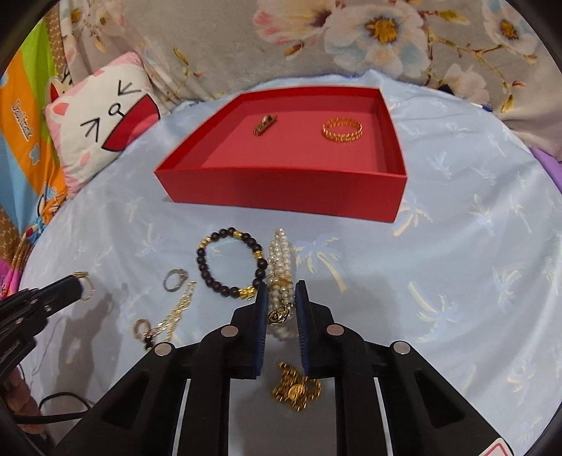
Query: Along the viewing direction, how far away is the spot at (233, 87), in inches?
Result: 18.1
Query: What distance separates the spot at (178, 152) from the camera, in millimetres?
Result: 229
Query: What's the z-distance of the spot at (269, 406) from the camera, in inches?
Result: 3.9
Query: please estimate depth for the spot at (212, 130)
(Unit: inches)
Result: 11.1
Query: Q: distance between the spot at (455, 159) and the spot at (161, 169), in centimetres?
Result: 36.2
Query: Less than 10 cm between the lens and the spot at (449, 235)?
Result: No.
